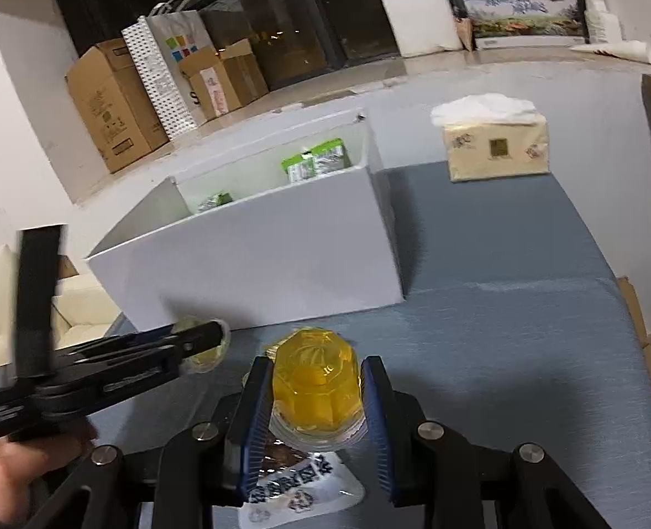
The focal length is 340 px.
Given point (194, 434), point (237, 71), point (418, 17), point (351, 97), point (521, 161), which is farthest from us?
point (237, 71)

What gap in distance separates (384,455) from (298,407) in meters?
0.051

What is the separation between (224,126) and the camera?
2.001 ft

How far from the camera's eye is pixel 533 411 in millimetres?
160

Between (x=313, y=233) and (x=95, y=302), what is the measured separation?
100.1cm

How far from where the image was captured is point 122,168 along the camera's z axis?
2.875ft

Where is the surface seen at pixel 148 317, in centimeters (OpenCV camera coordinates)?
(-18.1, 5.3, 31.3)

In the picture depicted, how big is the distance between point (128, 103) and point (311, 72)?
0.577 metres

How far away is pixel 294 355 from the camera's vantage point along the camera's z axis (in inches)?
4.95

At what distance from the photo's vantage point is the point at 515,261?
0.859ft

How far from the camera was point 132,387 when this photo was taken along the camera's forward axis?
14.8 cm

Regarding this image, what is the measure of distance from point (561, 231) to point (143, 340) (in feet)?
1.250

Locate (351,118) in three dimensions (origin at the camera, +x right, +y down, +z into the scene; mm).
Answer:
(31, -171, 371)

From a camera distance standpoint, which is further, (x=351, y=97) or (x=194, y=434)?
(x=351, y=97)

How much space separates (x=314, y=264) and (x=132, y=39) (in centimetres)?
94.3

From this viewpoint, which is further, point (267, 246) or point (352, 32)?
point (352, 32)

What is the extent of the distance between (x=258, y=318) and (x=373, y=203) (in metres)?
0.148

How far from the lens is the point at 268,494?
164 mm

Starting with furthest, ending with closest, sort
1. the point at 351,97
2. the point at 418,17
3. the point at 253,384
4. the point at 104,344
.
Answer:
the point at 418,17 > the point at 351,97 > the point at 104,344 > the point at 253,384

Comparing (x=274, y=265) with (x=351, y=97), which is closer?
(x=274, y=265)

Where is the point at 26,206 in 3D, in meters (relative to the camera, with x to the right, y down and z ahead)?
(-1.076, -0.227, 0.862)

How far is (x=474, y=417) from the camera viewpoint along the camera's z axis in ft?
0.569

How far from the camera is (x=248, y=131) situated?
56.8 cm
